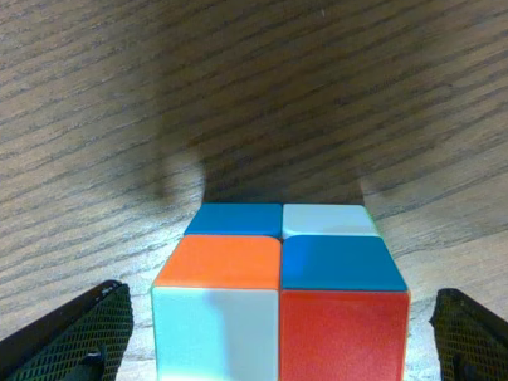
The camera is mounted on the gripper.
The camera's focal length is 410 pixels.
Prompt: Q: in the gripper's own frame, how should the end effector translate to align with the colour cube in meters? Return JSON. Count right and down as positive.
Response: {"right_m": 0.001, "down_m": -0.015}

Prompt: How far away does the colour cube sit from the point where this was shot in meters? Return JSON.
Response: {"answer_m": 0.075}

